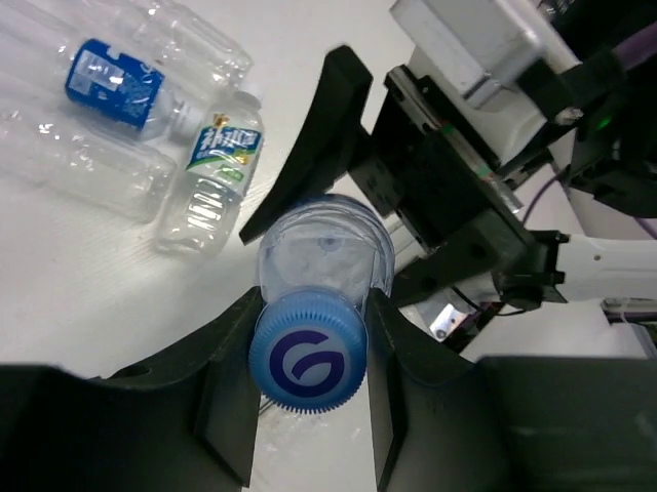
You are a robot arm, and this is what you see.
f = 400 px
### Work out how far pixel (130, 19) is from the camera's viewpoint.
The camera is 38.6 cm from pixel (130, 19).

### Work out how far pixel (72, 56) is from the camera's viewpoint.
The camera is 36.0 cm from pixel (72, 56).

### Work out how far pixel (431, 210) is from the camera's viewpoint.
The camera is 20.7 cm from pixel (431, 210).

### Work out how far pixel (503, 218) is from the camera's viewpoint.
The camera is 16.9 cm from pixel (503, 218).

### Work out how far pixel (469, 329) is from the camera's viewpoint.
The camera is 56.2 cm from pixel (469, 329).

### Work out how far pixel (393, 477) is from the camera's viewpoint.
The camera is 8.4 cm from pixel (393, 477).

